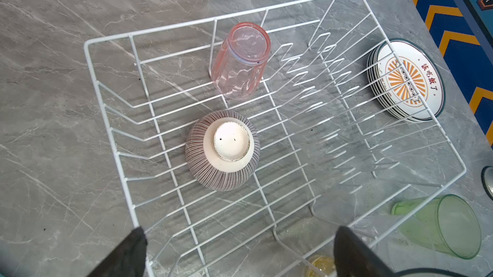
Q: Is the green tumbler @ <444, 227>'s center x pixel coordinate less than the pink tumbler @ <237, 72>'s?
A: no
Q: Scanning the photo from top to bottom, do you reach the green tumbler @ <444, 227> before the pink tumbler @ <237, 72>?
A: no
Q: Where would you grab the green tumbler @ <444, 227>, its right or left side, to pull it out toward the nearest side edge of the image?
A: right
